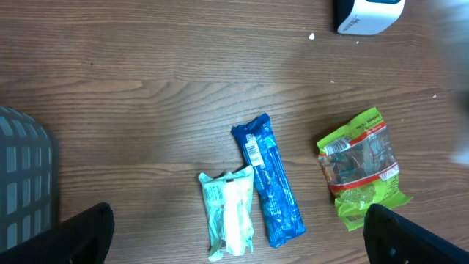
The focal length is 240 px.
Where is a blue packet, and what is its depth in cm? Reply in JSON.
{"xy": [253, 134], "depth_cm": 35.4}
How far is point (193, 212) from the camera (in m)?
0.36
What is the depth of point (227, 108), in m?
0.37
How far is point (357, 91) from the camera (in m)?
0.42
